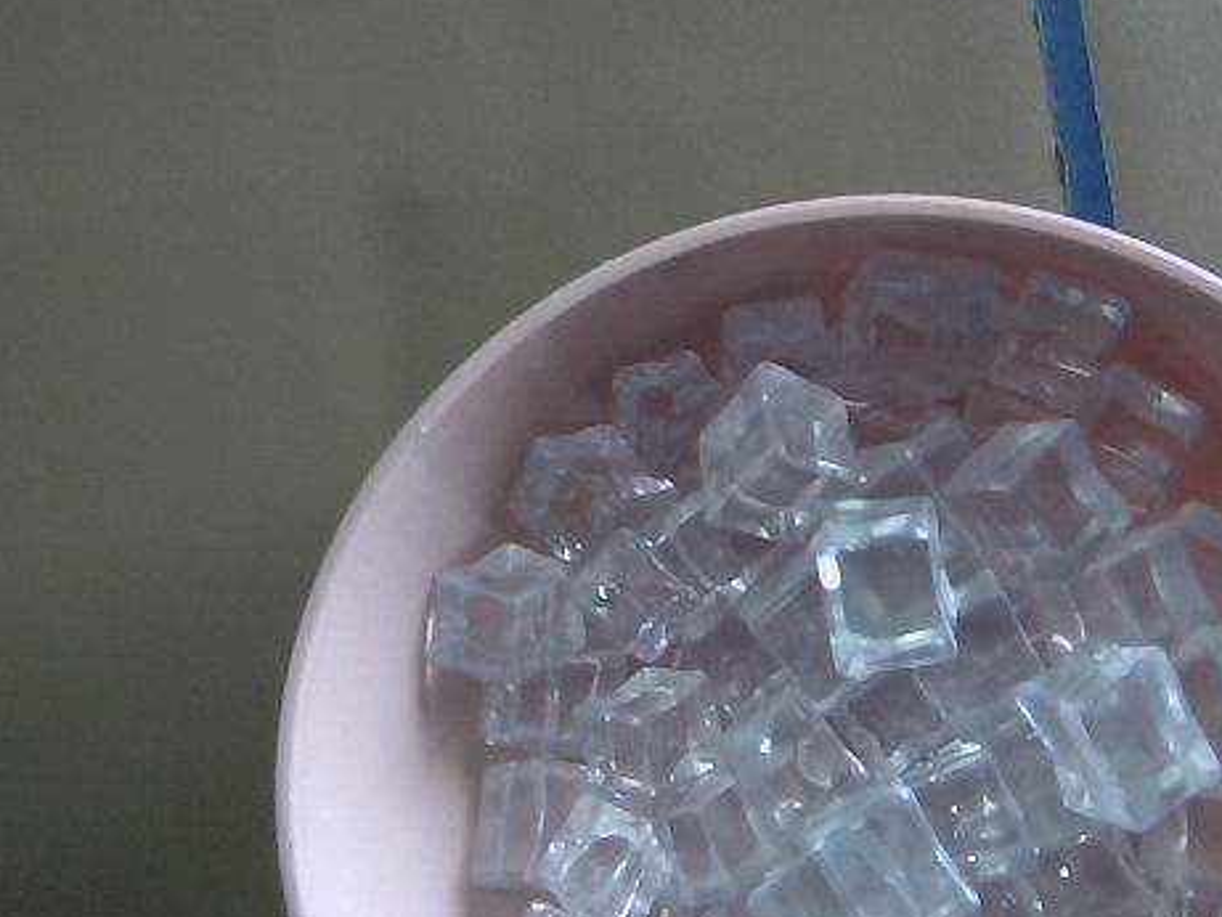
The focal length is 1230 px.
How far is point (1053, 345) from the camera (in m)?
0.218
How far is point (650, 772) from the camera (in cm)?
24.6
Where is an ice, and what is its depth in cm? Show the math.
Location: (502, 616)
Endpoints: (427, 648), (563, 588)
Span in pixels = sqrt((563 - 427)^2 + (648 - 588)^2) = 149 px
Physical span ≈ 3.0 cm
Distance = focal length * physical span / span in pixels = 1230 * 3.0 / 149 = 24.8 cm
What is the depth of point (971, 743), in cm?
22.9
